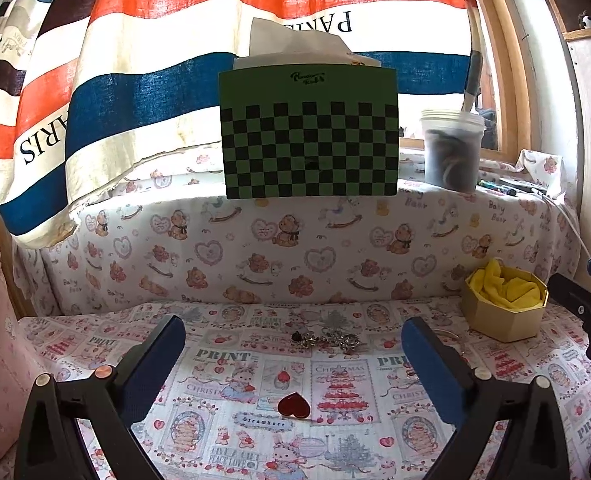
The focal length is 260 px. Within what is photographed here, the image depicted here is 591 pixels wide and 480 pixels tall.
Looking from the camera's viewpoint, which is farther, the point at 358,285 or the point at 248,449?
the point at 358,285

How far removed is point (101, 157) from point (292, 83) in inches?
7.42

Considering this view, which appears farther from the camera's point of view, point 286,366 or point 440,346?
point 286,366

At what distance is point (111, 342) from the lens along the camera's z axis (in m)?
0.235

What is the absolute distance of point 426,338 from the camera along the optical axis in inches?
3.26

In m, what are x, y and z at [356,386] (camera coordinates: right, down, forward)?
(0.053, 0.124, 0.188)

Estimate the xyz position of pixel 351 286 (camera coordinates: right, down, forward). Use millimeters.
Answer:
(69, 58, 308)

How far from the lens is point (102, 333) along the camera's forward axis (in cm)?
25.1

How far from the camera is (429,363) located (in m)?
0.076

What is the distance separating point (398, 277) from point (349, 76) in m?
0.236

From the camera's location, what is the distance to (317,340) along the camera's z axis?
248mm

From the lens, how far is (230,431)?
5.65 inches

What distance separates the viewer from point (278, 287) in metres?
0.307

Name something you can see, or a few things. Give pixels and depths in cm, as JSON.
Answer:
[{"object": "red heart", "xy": [293, 404], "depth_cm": 16.4}]

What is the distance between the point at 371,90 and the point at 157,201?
268 mm

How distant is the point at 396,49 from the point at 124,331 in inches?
20.05

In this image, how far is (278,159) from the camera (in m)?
0.234

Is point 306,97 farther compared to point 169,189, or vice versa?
point 169,189
